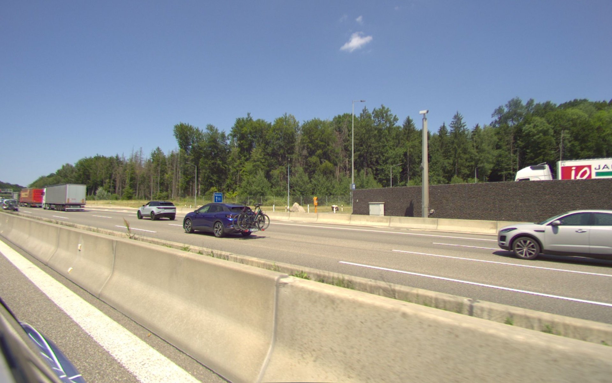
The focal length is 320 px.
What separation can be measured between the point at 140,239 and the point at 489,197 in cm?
2265

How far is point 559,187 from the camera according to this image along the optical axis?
2040 cm

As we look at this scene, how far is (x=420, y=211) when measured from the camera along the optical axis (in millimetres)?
26475

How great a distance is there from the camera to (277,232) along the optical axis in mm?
12964

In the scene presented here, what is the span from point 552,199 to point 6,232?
94.4 ft

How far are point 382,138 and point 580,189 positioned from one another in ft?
187

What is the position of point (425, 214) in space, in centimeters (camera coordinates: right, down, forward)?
(1020, 193, 2617)

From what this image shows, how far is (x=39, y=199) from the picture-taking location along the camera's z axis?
64133 millimetres

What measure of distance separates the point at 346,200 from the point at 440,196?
4629cm

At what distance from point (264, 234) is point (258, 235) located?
0.31 meters

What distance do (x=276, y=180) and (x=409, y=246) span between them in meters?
60.5

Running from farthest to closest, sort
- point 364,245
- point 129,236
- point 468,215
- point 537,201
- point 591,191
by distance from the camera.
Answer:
1. point 468,215
2. point 537,201
3. point 591,191
4. point 129,236
5. point 364,245

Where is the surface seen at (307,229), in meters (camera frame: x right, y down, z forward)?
(0.27, 1.65, 13.69)

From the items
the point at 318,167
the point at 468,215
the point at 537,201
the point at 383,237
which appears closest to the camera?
the point at 383,237

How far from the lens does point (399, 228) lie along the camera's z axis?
23233 millimetres

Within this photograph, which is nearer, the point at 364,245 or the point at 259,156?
the point at 364,245

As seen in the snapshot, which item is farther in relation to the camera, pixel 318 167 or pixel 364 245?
pixel 318 167

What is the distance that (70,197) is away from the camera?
4456 centimetres

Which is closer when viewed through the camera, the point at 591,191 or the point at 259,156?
the point at 591,191

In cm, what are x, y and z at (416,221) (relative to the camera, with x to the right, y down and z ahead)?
(822, 211, 2265)

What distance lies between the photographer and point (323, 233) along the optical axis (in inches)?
755

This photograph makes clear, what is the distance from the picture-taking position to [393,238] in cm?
1639

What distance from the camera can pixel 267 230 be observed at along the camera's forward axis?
12912mm
